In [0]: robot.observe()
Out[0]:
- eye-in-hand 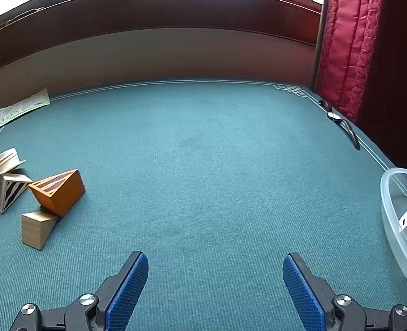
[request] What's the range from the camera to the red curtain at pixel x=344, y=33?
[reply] about 0.370 metres
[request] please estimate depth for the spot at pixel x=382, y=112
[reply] about 0.381 metres
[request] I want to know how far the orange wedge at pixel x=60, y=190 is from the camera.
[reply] about 0.173 metres
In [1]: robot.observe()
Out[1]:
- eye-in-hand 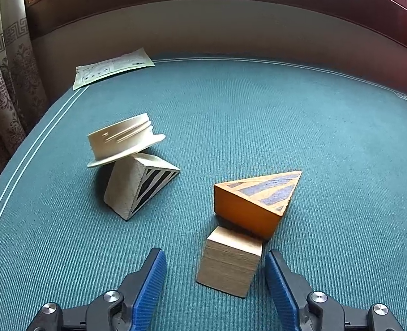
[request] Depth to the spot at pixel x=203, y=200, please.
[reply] about 0.153 metres
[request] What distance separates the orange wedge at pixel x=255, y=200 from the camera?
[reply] about 0.116 metres
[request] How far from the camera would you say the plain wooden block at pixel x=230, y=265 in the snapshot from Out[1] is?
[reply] about 0.106 metres
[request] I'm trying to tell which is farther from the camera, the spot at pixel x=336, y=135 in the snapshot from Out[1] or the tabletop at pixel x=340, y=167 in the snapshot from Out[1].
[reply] the spot at pixel x=336, y=135 in the snapshot from Out[1]
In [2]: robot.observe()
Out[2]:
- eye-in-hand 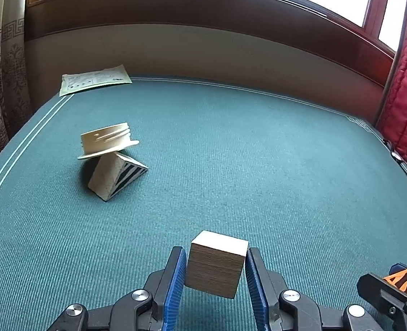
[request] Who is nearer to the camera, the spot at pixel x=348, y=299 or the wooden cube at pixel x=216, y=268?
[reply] the wooden cube at pixel x=216, y=268
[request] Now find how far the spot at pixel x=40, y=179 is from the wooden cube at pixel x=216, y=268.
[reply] about 0.202 metres
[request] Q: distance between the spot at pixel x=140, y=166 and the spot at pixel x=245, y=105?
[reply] about 0.250 metres
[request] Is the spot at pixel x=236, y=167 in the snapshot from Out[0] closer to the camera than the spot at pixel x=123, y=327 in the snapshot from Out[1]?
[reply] no
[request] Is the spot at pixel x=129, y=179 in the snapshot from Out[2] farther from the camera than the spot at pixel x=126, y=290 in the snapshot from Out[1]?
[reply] yes
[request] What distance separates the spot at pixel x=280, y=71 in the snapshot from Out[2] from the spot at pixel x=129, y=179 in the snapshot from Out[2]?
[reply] about 0.480 metres
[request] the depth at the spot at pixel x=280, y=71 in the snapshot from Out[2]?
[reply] about 0.509 metres
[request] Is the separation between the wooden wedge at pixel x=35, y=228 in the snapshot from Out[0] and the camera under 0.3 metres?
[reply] yes
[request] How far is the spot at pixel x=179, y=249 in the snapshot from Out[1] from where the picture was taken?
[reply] about 0.127 metres
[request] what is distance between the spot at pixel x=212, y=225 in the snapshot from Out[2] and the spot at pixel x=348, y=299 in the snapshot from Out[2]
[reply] about 0.139 metres
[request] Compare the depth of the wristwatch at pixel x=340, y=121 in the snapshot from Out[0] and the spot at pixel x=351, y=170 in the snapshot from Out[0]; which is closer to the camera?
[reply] the spot at pixel x=351, y=170 in the snapshot from Out[0]
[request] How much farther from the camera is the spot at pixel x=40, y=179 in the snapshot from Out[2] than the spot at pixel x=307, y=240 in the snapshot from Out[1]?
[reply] 0.061 metres
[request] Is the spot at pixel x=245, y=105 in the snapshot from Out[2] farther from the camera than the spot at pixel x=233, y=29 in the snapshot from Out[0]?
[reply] no
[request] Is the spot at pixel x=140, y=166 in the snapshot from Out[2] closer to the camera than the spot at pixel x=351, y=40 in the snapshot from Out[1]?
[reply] yes
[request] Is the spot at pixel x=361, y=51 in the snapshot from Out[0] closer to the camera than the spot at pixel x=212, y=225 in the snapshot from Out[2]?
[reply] no
